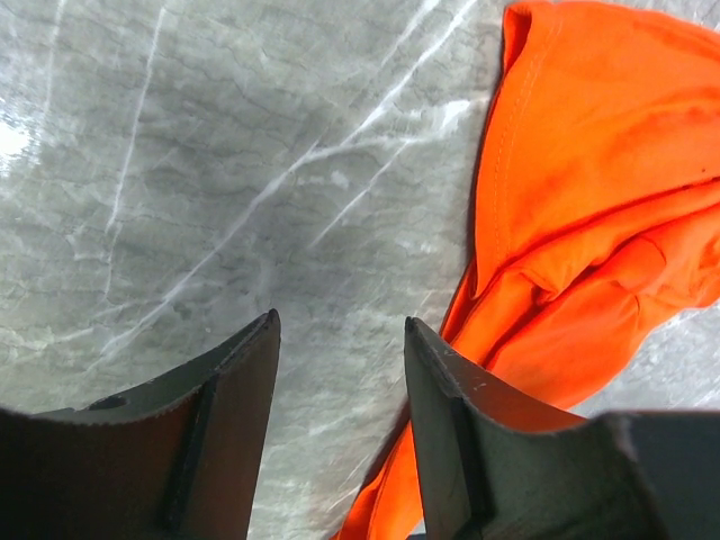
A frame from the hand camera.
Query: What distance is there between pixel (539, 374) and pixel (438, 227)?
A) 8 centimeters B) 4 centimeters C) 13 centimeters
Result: C)
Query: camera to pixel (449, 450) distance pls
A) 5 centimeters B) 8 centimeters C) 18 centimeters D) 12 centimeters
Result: B)
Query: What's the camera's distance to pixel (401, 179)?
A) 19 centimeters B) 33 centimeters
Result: A)
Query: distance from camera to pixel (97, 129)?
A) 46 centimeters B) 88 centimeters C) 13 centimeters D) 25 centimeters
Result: C)
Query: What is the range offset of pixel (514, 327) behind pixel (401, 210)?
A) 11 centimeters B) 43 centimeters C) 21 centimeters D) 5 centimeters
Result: D)
